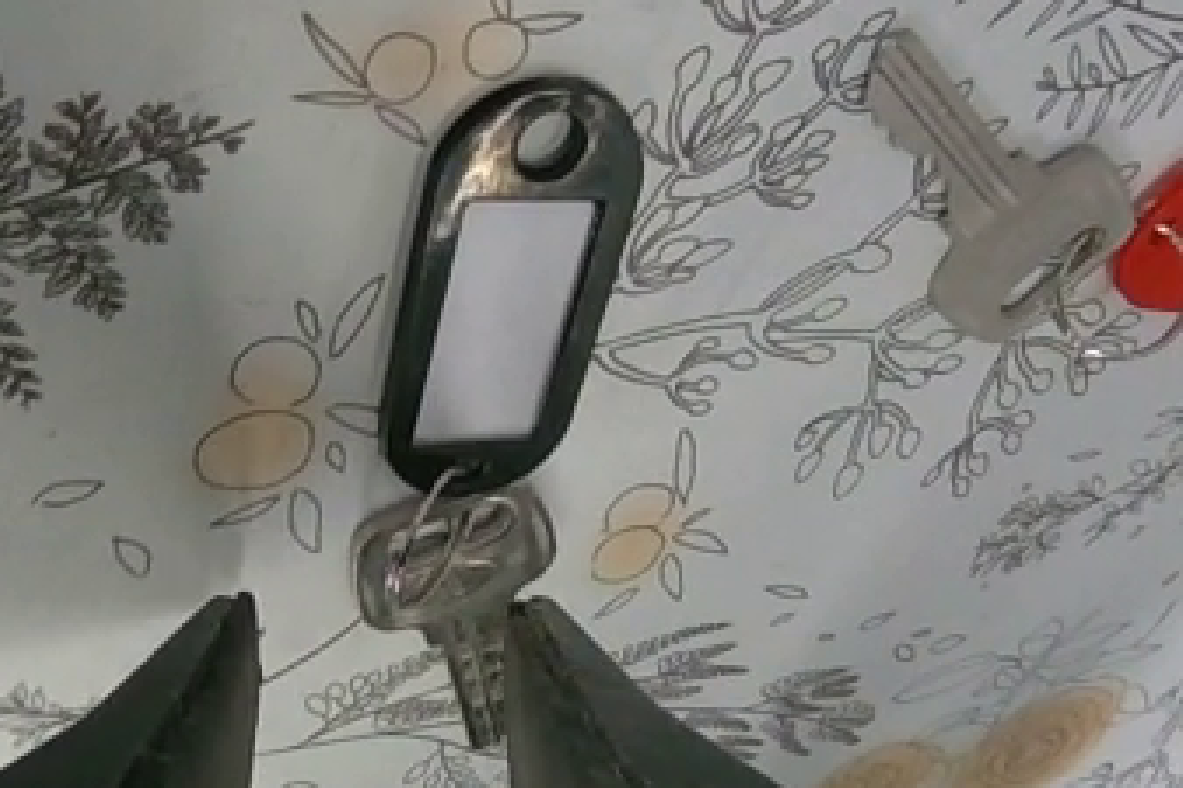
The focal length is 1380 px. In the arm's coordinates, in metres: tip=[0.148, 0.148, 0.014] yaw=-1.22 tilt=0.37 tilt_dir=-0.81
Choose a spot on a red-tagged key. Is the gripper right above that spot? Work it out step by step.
Red-tagged key: at (1167, 236)
Going straight down, the gripper lands at: (351, 556)
Error right in the picture ≈ 0.106 m
Error up in the picture ≈ 0.021 m
Picture right, in the arm's axes = (cos(yaw), sin(yaw)) = (cos(-1.22), sin(-1.22)) = (0.344, -0.939)
Picture up, in the arm's axes = (-sin(yaw), cos(yaw)) = (0.939, 0.344)
Move = error right × picture right + error up × picture up = 0.106 × (0.344, -0.939) + 0.021 × (0.939, 0.344) = (0.056, -0.092) m
New position = tip + move = (0.148, 0.148) + (0.056, -0.092) = (0.204, 0.056) m
Distance to move = √(0.056² + (-0.092)²) = 0.108 m
Lined up (within 0.02 m)? 0.108 ≥ 0.02, so no
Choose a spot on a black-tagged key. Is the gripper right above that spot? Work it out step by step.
Black-tagged key: at (505, 358)
Going straight down, the gripper lands at: (351, 556)
Error right in the picture ≈ 0.017 m
Error up in the picture ≈ 0.025 m
Picture right, in the arm's axes = (cos(yaw), sin(yaw)) = (cos(-1.22), sin(-1.22)) = (0.344, -0.939)
Picture up, in the arm's axes = (-sin(yaw), cos(yaw)) = (0.939, 0.344)
Move = error right × picture right + error up × picture up = 0.017 × (0.344, -0.939) + 0.025 × (0.939, 0.344) = (0.029, -0.007) m
New position = tip + move = (0.148, 0.148) + (0.029, -0.007) = (0.177, 0.141) m
Distance to move = √(0.029² + (-0.007)²) = 0.030 m
Lined up (within 0.02 m)? 0.030 ≥ 0.02, so no
